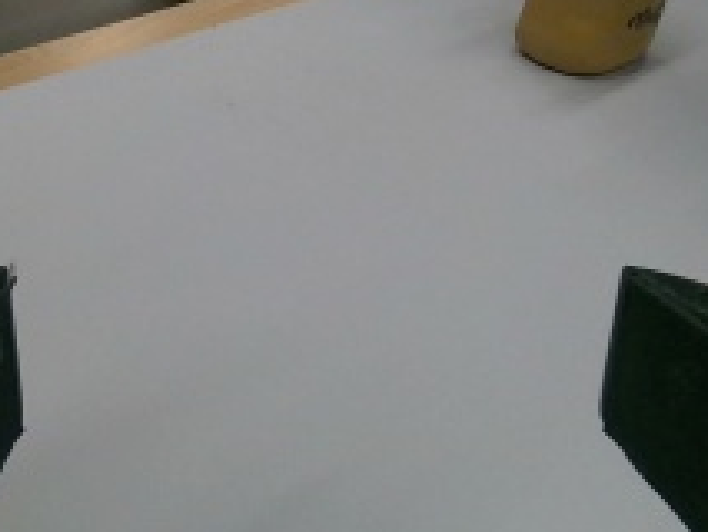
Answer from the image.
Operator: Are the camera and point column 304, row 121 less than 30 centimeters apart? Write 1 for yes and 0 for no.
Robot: 0
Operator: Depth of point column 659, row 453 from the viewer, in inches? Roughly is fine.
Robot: 4 inches from the camera.
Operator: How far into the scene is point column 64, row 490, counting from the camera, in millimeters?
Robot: I'd estimate 217 millimeters.
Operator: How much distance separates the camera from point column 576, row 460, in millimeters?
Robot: I'd estimate 244 millimeters.
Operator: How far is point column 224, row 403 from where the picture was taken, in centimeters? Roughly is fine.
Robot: Close to 25 centimeters.
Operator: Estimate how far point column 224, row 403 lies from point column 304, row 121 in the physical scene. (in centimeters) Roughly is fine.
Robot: Looks like 20 centimeters.
